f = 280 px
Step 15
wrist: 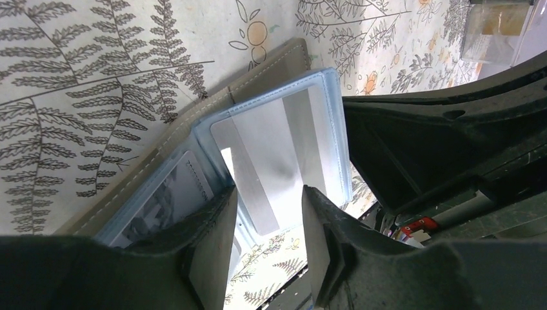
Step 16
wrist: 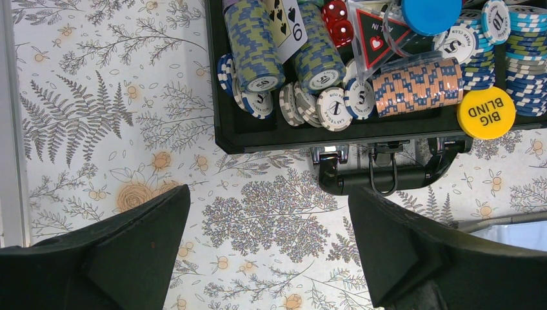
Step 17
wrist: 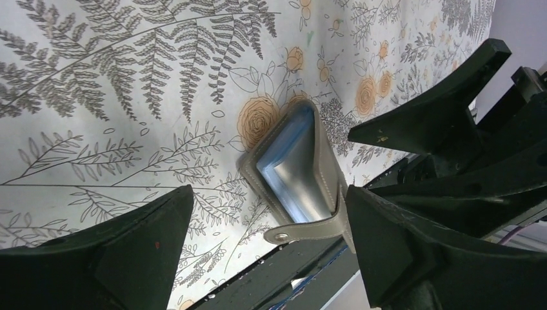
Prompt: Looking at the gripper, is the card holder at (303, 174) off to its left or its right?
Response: Right

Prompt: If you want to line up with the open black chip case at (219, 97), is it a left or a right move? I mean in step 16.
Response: Left

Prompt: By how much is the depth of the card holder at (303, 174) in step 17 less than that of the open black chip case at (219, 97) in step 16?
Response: 4.6 cm

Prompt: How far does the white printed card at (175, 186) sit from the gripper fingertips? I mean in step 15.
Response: 5.4 cm

